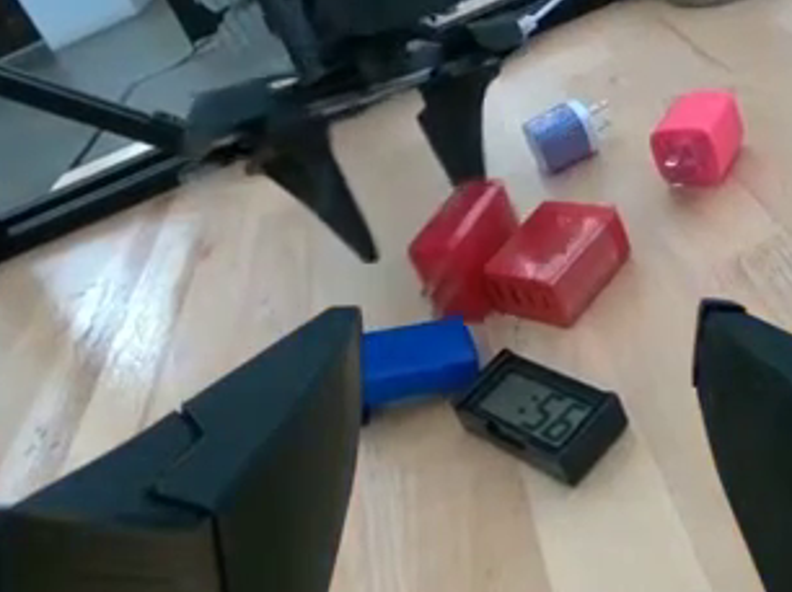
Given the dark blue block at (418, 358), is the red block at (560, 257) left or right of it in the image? right
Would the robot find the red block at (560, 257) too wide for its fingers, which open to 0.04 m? yes
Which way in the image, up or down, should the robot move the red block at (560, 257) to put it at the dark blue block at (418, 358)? down
